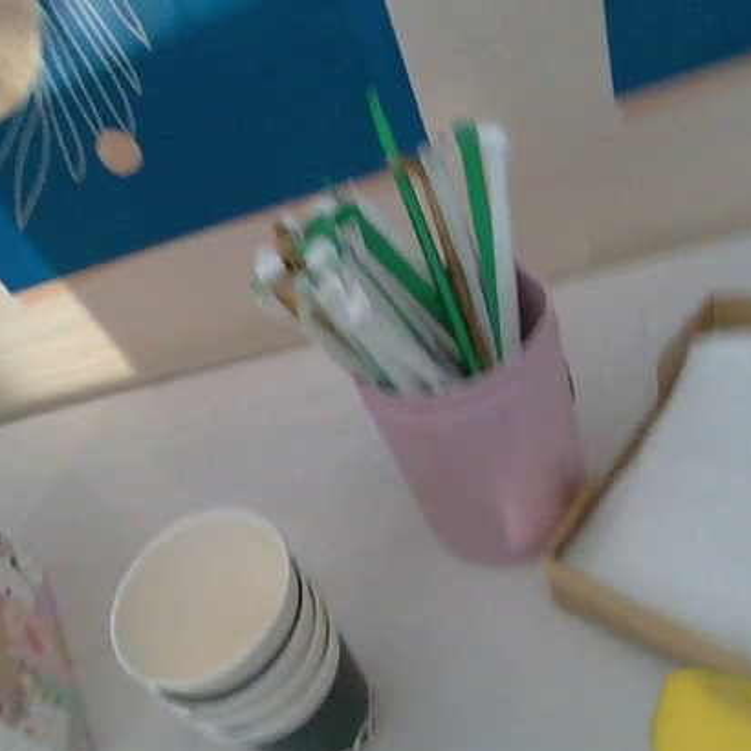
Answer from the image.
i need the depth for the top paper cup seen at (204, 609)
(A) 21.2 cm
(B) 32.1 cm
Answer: B
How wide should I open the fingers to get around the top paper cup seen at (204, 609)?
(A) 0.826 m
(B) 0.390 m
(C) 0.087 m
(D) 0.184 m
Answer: C
